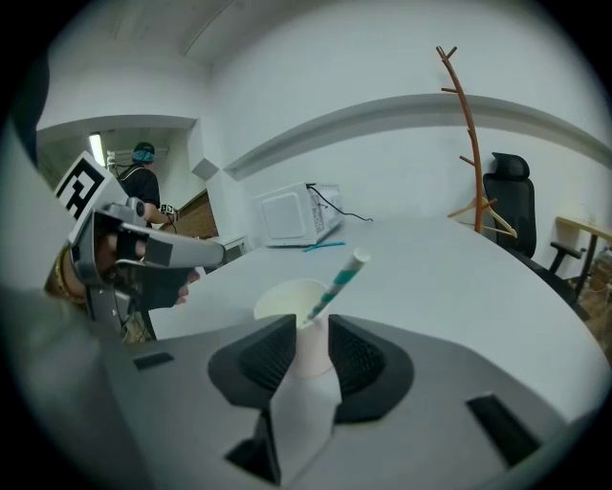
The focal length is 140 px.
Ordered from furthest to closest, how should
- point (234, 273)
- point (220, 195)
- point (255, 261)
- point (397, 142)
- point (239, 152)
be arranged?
point (220, 195)
point (239, 152)
point (397, 142)
point (255, 261)
point (234, 273)

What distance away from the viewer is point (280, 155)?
3.693 feet

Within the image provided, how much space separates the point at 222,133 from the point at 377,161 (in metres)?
1.532

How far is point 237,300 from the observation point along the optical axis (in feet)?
1.050

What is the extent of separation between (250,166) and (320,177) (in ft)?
2.607

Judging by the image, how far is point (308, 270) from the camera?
0.408 m

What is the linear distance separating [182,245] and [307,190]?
46.0 cm

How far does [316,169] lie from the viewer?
1.039 meters

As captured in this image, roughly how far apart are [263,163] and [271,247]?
0.965 meters

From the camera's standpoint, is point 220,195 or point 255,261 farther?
point 220,195

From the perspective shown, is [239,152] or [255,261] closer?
[255,261]

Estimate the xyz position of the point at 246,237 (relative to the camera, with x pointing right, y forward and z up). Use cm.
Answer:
(-62.9, 137.5, 5.9)

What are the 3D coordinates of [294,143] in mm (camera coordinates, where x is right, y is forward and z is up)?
(-123, 1035, 820)

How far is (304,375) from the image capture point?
0.423 ft

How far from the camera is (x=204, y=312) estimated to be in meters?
0.283

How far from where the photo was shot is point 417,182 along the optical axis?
0.756 metres

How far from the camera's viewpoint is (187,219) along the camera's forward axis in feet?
8.077
